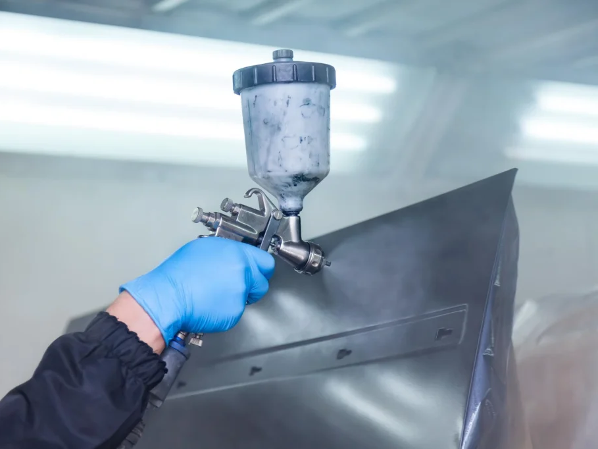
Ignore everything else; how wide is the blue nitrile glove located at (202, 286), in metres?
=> 0.090 m.
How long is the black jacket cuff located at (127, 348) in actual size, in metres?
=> 0.081 m.
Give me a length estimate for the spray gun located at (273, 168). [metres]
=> 0.347 m.
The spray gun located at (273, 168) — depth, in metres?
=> 0.816 m.
